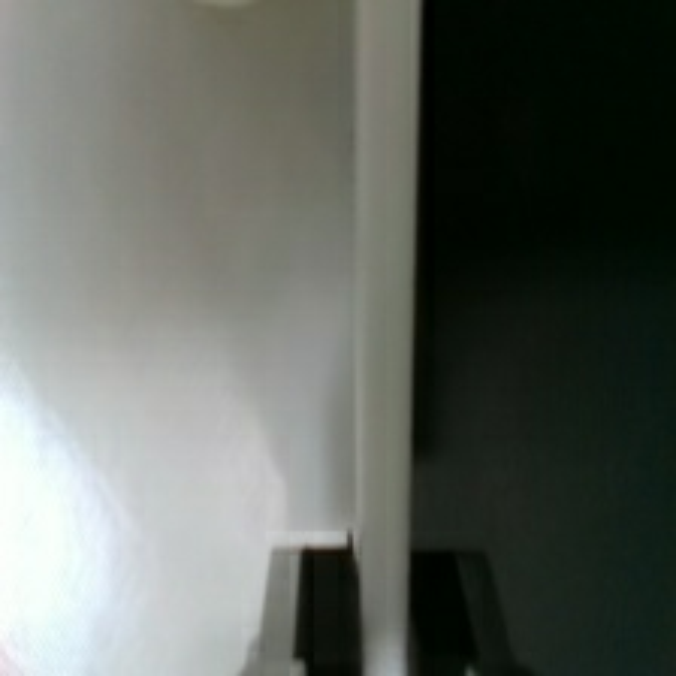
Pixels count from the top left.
depth reading for pixel (484, 451) (cm) = 11.0
camera range to pixel (496, 378) (cm) = 10.7
estimated depth of pixel (496, 384) (cm) = 10.7
pixel (484, 451) to pixel (496, 378) dist (cm) = 1.0
